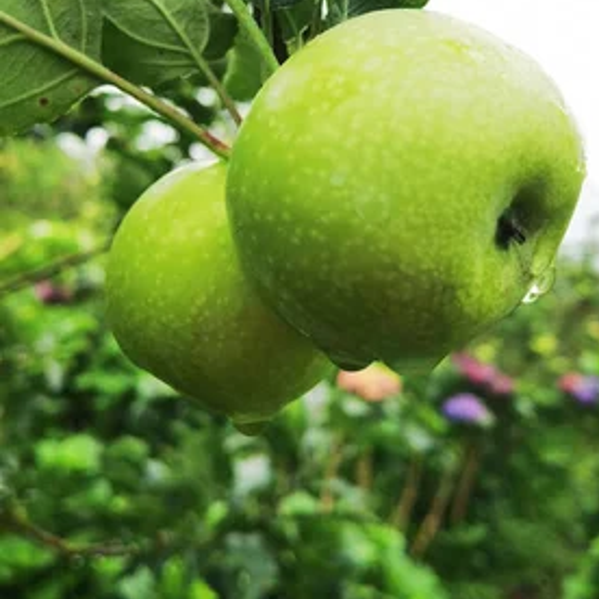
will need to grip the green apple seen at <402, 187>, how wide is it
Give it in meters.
0.066m
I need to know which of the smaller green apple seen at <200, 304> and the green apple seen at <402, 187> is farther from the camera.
The farther one is the smaller green apple.
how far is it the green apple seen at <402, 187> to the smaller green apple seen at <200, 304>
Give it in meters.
Best guess: 0.067m.
